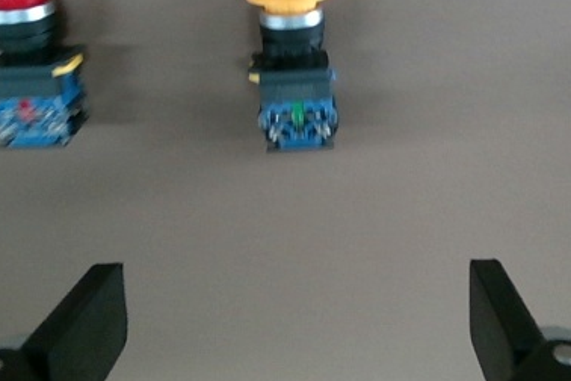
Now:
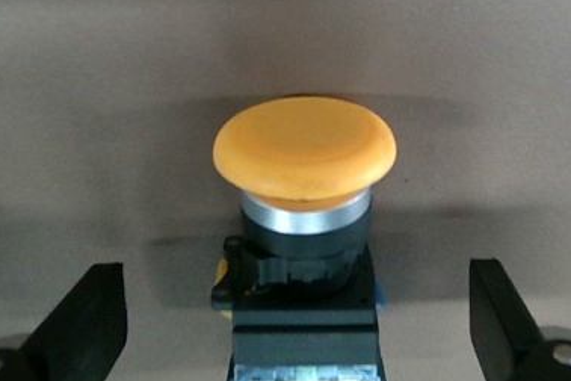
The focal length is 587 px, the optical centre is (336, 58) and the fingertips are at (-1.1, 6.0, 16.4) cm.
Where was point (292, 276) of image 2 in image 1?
[286, 52]
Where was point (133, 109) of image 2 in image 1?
out of view
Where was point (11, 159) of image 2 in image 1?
[139, 19]
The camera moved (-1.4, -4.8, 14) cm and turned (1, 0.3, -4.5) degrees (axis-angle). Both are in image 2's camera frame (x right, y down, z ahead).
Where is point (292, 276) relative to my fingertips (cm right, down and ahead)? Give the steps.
Match in image 1: (286, 52)
Lens distortion: small
With the camera's turn undone = (286, 52) rotated by (-1, -0.3, 4.5) degrees = (283, 58)
Parallax in y = 58 - 276 = -218 px
Pixels from centre = 58 - 58 = 0 px
Depth = (focal length · move down - pixels from centre · move ahead) / parallax = (587 · (-4.8) - 0 · 14) / (-218) = (-2817.6 - 0) / (-218) = -2817.6 / (-218) = 12.9 cm
Right of the camera = (x - centre x) · depth / focal length = (292 - 336) · 12.9 / 587 = -1.0 cm
Down from the camera = (y - centre y) · depth / focal length = (276 - 58) · 12.9 / 587 = 4.8 cm
Offset = (right, down, depth) - fingertips = (-1.0, 4.8, 12.9) - (-1.1, 6.0, 16.4) = (0.1, -1.2, -3.5) cm
If I closed now, would that point be between the fingertips? maybe
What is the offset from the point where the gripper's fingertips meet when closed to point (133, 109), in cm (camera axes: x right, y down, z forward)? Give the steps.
Match in image 1: out of view, so can't triangulate
Depth by eye ≈ 14.5 cm
Right of the camera = (x - centre x) · depth / focal length = (133 - 336) · 14.5 / 587 = -5.0 cm
Down from the camera = (y - centre y) · depth / focal length = (109 - 58) · 14.5 / 587 = 1.3 cm
Offset = (right, down, depth) - fingertips = (-5.0, 1.3, 14.5) - (-1.1, 6.0, 16.4) = (-3.9, -4.7, -1.9) cm
If I closed now, would that point be between the fingertips? no
